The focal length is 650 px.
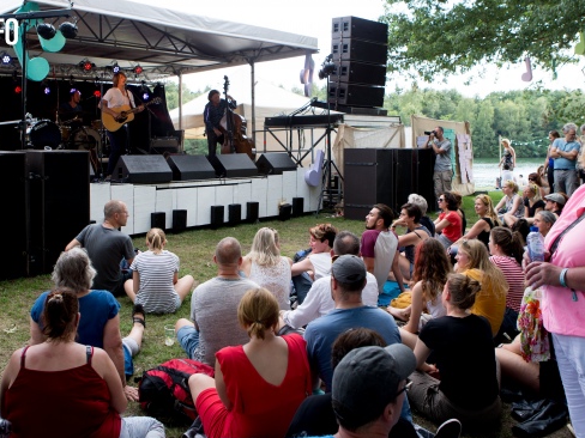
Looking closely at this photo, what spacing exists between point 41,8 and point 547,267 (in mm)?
9608

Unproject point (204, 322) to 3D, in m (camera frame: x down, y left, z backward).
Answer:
(0.62, 0.53, -3.90)

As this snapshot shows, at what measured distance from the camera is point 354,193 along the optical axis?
489 inches

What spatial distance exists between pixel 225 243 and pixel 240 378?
1.46m

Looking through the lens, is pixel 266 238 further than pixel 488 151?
No

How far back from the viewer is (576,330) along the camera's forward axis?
2.12 metres

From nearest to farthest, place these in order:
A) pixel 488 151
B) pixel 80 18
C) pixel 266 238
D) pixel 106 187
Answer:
pixel 266 238 < pixel 106 187 < pixel 80 18 < pixel 488 151

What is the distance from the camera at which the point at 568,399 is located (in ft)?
7.47

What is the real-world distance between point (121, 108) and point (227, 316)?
29.6ft

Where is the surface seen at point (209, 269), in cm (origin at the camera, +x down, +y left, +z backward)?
(60, 98, -766)

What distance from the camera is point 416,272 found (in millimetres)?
4898

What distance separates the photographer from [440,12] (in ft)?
55.7

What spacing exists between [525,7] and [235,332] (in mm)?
13886

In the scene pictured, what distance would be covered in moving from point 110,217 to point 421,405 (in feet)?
11.1

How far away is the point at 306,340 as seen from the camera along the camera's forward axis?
3152 mm

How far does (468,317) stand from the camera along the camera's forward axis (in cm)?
351

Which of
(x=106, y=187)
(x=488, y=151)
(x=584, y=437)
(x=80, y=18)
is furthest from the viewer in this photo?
(x=488, y=151)

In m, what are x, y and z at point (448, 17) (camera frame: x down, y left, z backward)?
(-5.12, -3.95, -16.85)

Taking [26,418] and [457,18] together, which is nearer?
[26,418]

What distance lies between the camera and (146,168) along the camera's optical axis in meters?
10.1

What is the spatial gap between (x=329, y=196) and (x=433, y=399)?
10236 millimetres

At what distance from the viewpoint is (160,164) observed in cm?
1042

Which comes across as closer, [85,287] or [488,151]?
[85,287]
